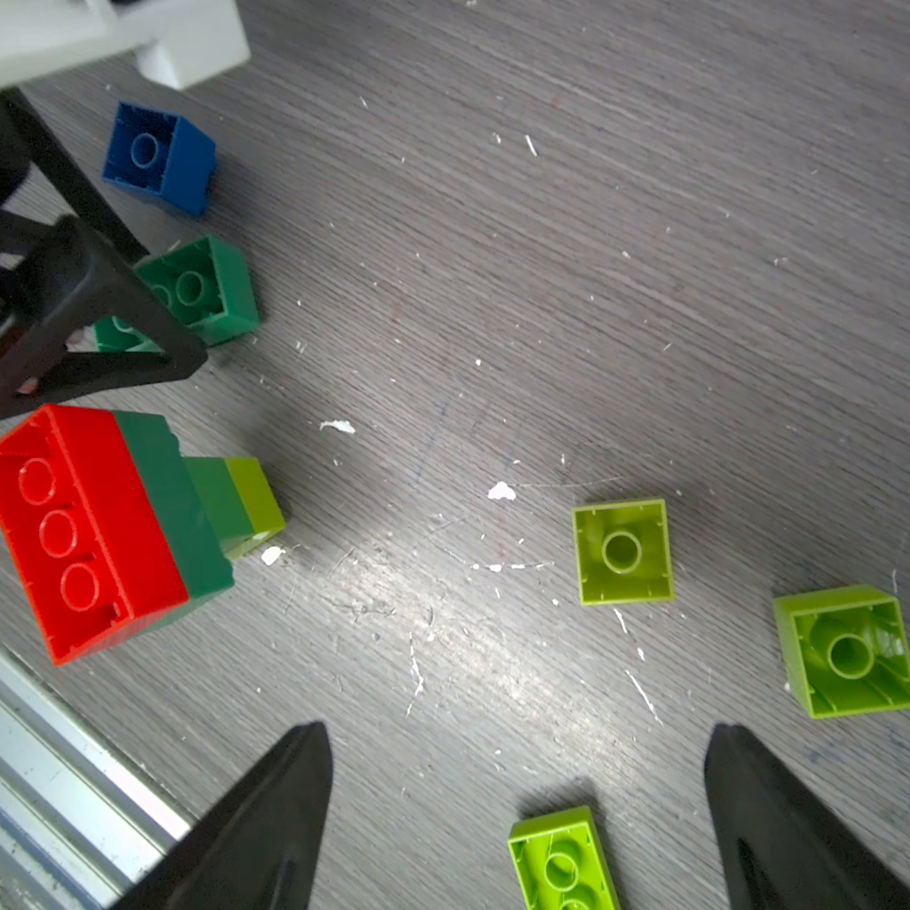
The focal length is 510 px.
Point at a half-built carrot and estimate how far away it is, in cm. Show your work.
Location: (103, 528)
Edge pixels: (95, 409), (178, 616)
Size in the image = sqrt((178 - 95)^2 + (616 - 409)^2) = 223 px
Real size: about 6.5 cm
Depth = focal length * real size / size in the image = 510 * 6.5 / 223 = 14.9 cm
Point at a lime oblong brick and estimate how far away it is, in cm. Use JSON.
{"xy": [560, 859], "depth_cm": 19.2}
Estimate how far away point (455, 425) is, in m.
0.21
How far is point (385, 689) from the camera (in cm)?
21.3
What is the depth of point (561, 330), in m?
0.20
